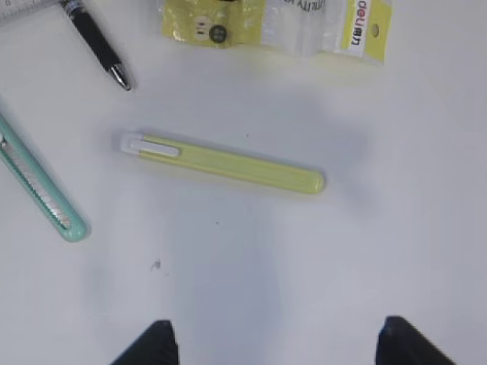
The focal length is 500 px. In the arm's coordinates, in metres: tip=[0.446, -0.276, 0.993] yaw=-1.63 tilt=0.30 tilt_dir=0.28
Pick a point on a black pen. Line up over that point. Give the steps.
Black pen: pixel (112, 66)
Where the gripper would land: (299, 221)
Offset right in the picture: about -0.117 m
Offset up in the picture: about 0.096 m
Picture right, in the arm's axes = (cos(yaw), sin(yaw)) = (cos(-1.63), sin(-1.63)) = (-0.059, -0.998)
Picture up, in the arm's axes = (-sin(yaw), cos(yaw)) = (0.998, -0.059)
Move = offset right * picture right + offset up * picture up = -0.117 * (-0.059, -0.998) + 0.096 * (0.998, -0.059) = (0.103, 0.111) m
Goal = tip + move = (0.446, -0.276) + (0.103, 0.111) = (0.549, -0.165) m
Length of the move = sqrt(0.103^2 + 0.111^2) = 0.151 m
Lined up before the move (within 0.02 m)? 0.151 >= 0.02, so no
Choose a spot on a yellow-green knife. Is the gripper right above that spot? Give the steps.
Yellow-green knife: pixel (240, 167)
Where the gripper would land: (299, 221)
Offset right in the picture: about -0.037 m
Offset up in the picture: about 0.034 m
Picture right, in the arm's axes = (cos(yaw), sin(yaw)) = (cos(-1.63), sin(-1.63)) = (-0.059, -0.998)
Picture up, in the arm's axes = (-sin(yaw), cos(yaw)) = (0.998, -0.059)
Move = offset right * picture right + offset up * picture up = -0.037 * (-0.059, -0.998) + 0.034 * (0.998, -0.059) = (0.036, 0.035) m
Goal = tip + move = (0.446, -0.276) + (0.036, 0.035) = (0.482, -0.241) m
Length of the move = sqrt(0.036^2 + 0.035^2) = 0.050 m
Lined up (within 0.02 m)? 0.050 >= 0.02, so no
